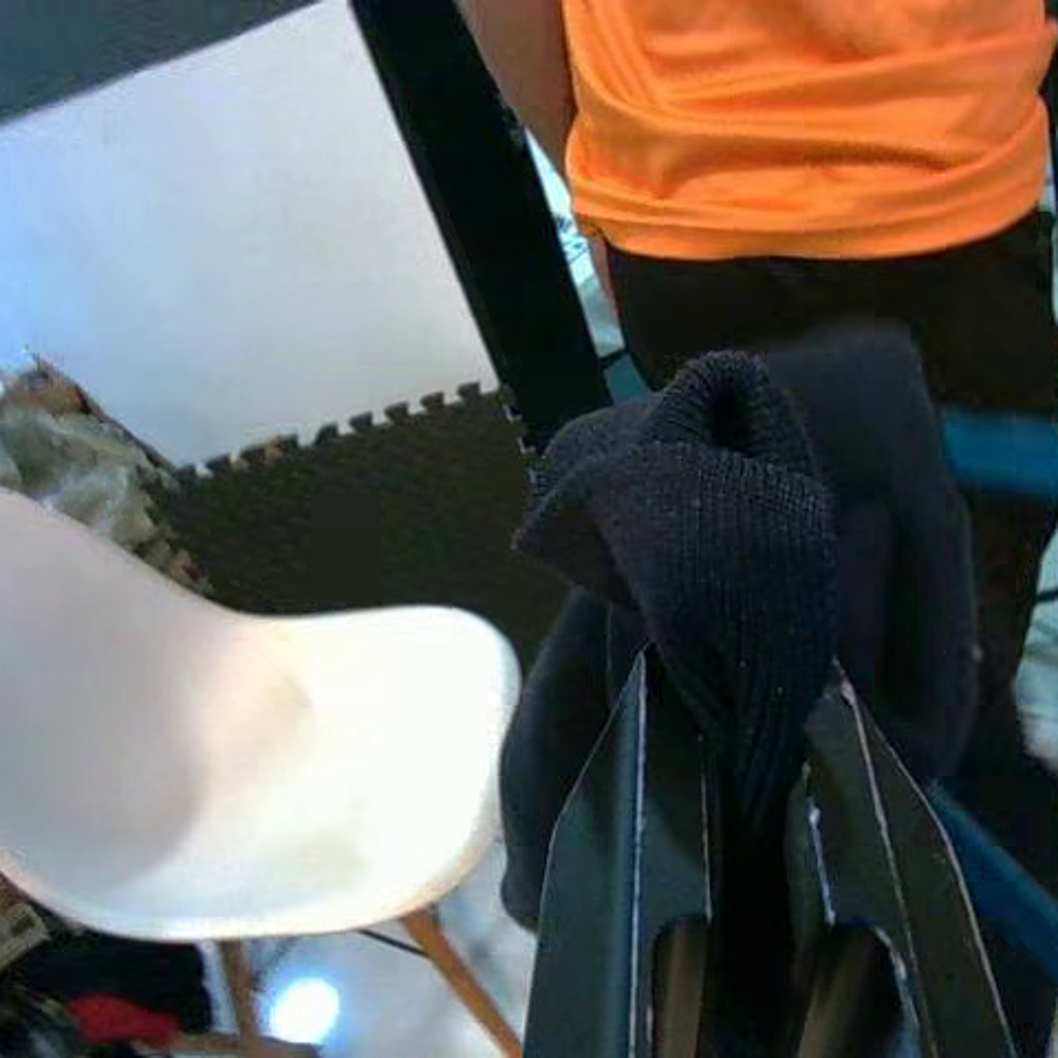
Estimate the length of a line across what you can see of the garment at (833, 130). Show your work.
Physical size ≈ 33.7 cm
Opposite edges: (574, 130), (1045, 130)
Size in pixels = 1045 − 574 = 471 px
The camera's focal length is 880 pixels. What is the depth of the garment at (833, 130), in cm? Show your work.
Depth = focal length × physical size ÷ size in pixels = 880 × 33.7 ÷ 471 = 63.0 cm
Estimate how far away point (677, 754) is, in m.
0.072
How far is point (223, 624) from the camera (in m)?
0.930
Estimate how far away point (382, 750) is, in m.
0.841
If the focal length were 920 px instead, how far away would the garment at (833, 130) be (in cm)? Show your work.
Depth = focal length × physical size ÷ size in pixels = 920 × 33.7 ÷ 471 = 65.8 cm
